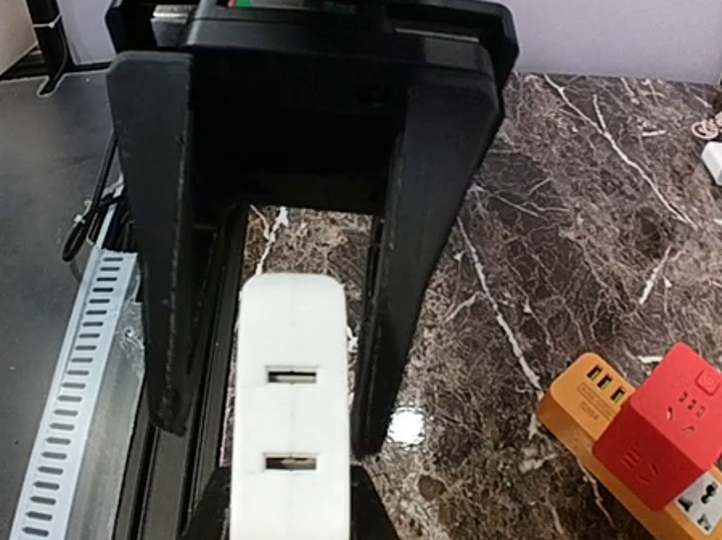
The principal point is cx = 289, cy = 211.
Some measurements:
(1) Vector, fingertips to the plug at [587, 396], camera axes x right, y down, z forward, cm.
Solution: [18.3, 6.1, 19.8]
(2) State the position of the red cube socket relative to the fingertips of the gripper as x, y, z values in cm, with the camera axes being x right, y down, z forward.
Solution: [19.0, 5.5, 11.8]
